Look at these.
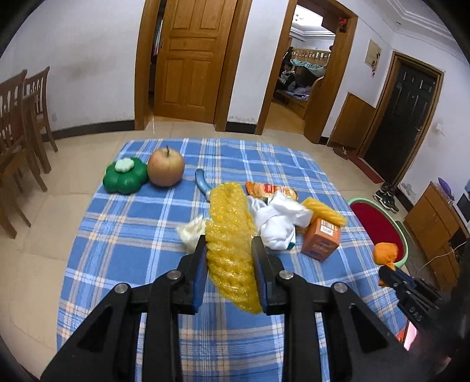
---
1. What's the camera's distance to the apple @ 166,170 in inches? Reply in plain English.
Looks like 11.0 inches.
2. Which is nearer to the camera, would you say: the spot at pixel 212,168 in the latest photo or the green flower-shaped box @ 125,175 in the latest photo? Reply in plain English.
The green flower-shaped box @ 125,175 in the latest photo, it seems.
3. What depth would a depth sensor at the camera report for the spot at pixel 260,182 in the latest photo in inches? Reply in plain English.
The camera is 14.7 inches from the spot at pixel 260,182 in the latest photo.
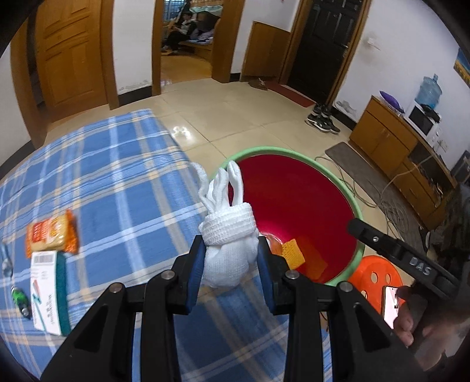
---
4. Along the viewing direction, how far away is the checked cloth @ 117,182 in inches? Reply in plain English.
The camera is 7.6 inches from the checked cloth @ 117,182.
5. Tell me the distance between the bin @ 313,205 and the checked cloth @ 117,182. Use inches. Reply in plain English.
Close to 13.6 inches.
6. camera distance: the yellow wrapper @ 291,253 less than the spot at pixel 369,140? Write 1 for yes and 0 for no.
1
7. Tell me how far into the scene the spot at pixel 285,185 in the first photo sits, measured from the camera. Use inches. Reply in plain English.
Depth: 15.1 inches.
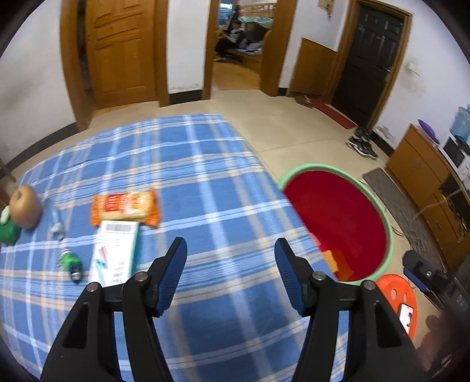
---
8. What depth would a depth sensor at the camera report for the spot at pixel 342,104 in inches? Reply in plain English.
83.2 inches or so.
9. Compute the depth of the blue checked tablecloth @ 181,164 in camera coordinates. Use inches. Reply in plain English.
10.4 inches or so.
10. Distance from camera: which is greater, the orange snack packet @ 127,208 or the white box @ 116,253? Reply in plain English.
That's the orange snack packet.
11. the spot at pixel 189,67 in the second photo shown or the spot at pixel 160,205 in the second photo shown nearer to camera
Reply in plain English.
That would be the spot at pixel 160,205 in the second photo shown.
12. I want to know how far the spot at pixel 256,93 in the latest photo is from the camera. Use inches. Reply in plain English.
The spot at pixel 256,93 in the latest photo sits about 79.3 inches away.
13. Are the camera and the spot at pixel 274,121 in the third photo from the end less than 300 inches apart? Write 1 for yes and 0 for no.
1
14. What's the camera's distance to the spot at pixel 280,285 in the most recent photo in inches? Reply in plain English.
Somewhere near 6.7 inches.
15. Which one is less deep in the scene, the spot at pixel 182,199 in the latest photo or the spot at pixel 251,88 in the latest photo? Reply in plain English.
That would be the spot at pixel 182,199 in the latest photo.
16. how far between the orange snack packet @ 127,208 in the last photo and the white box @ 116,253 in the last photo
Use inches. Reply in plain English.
Straight line: 2.1 inches.
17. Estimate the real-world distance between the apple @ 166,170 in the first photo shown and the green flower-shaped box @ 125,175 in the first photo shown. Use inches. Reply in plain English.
Somewhere around 3.1 inches.
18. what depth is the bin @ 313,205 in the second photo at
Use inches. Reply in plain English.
The camera is 13.5 inches from the bin @ 313,205 in the second photo.
